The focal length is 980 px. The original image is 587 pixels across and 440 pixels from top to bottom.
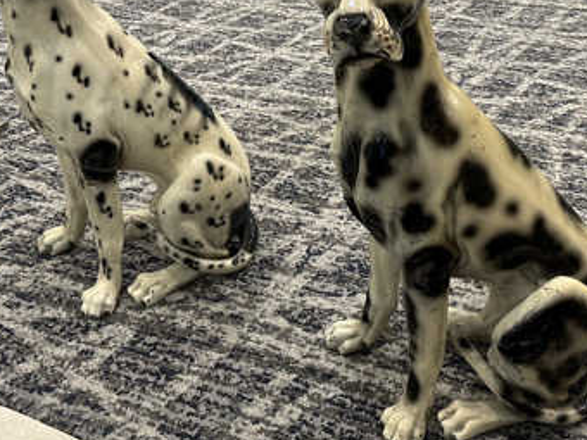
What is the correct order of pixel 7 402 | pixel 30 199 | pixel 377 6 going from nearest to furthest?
pixel 377 6 < pixel 7 402 < pixel 30 199

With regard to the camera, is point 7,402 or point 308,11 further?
point 308,11

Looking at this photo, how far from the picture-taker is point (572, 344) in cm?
140

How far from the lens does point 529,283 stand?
1404mm

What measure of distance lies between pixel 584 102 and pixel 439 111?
152 cm

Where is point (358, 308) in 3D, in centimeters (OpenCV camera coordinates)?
(12, 17, 190)

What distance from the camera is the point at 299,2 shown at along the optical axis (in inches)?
137

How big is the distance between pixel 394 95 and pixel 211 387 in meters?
0.71

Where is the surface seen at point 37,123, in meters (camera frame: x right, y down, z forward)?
(-0.45, -0.17, 1.70)

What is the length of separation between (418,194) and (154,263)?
898mm

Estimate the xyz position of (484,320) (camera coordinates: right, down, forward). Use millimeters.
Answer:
(311, 161, 1608)

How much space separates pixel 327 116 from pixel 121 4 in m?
1.28

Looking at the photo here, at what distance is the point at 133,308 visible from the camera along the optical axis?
6.29 ft

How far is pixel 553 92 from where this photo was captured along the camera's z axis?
107 inches

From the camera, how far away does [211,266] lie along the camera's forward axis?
1.92 metres

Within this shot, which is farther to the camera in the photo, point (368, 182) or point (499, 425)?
point (499, 425)

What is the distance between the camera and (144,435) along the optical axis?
1633mm

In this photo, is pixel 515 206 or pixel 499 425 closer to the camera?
pixel 515 206

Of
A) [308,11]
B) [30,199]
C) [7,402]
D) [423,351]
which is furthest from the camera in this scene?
[308,11]

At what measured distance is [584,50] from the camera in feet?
9.72

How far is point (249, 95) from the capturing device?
2.78 meters

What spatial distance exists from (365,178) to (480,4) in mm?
2246

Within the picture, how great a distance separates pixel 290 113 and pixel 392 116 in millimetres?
1425
